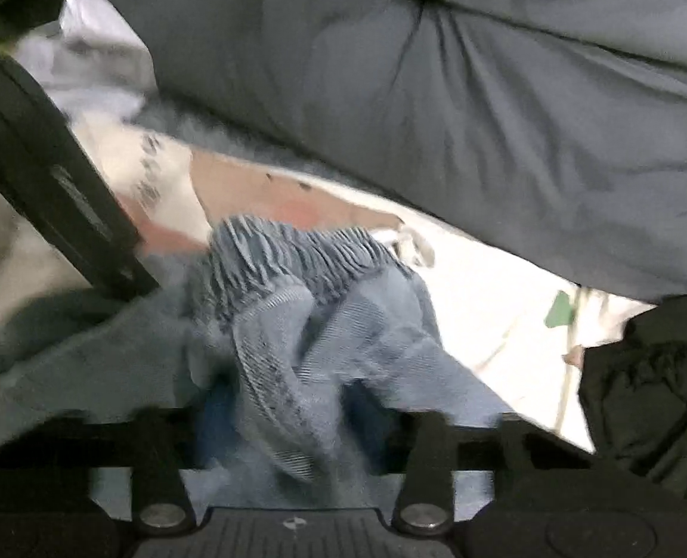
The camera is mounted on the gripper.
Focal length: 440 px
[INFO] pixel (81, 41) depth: 321 mm
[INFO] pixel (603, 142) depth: 304 mm
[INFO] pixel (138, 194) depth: 293 mm
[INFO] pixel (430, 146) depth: 357 mm
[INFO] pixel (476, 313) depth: 345 mm
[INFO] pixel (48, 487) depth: 55 mm
